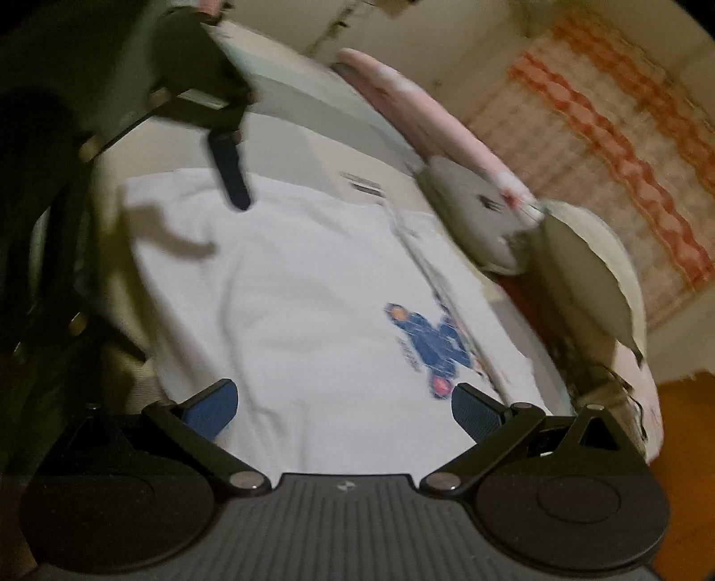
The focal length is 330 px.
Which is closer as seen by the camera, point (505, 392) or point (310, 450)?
point (310, 450)

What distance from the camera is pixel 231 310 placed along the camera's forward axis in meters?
0.19

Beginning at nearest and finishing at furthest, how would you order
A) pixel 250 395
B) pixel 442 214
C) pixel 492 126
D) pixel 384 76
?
pixel 250 395, pixel 442 214, pixel 384 76, pixel 492 126

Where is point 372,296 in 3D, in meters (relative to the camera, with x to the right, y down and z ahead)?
(0.024, -0.009, 0.296)

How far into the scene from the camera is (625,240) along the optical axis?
170.2cm

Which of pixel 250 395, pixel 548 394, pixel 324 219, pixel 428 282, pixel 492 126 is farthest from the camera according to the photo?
pixel 492 126

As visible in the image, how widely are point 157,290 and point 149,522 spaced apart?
14.7 centimetres

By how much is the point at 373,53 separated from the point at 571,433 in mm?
2387

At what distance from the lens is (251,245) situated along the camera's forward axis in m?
0.23

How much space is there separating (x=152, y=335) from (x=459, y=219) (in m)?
0.60

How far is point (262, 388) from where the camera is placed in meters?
0.17

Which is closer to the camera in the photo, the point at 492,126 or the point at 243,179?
the point at 243,179

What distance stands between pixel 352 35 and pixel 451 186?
168.1 centimetres

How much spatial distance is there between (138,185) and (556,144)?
2702mm

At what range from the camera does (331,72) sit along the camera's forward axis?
107.1 centimetres

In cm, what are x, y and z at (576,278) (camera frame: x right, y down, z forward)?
(51.9, -6.3, 61.8)

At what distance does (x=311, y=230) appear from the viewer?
0.964 feet

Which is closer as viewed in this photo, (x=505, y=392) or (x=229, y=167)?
(x=229, y=167)

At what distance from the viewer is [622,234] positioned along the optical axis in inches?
67.38

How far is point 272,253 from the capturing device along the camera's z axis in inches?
9.44

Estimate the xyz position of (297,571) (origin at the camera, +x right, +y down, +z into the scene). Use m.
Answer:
(-0.007, 0.036, 0.034)

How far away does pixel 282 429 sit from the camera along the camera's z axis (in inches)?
6.46

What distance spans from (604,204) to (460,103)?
1487 millimetres
